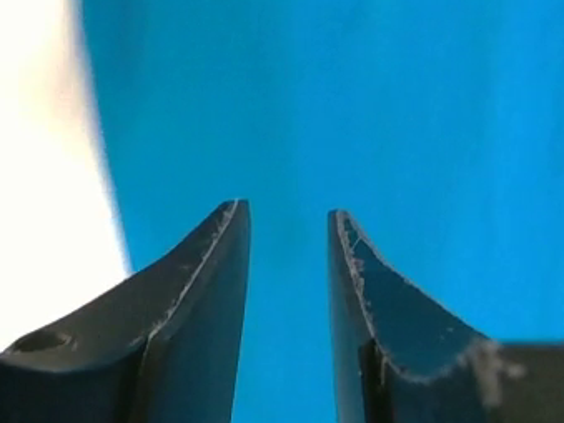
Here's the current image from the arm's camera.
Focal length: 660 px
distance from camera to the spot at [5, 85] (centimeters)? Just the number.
23
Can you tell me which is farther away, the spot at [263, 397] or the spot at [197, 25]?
spot at [263, 397]
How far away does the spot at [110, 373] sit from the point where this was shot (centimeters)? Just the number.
6
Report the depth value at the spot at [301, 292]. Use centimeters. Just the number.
29
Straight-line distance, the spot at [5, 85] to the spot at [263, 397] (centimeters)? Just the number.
17
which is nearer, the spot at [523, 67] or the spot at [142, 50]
spot at [142, 50]
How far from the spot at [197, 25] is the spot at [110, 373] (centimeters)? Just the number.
20
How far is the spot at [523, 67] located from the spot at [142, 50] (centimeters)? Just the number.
17
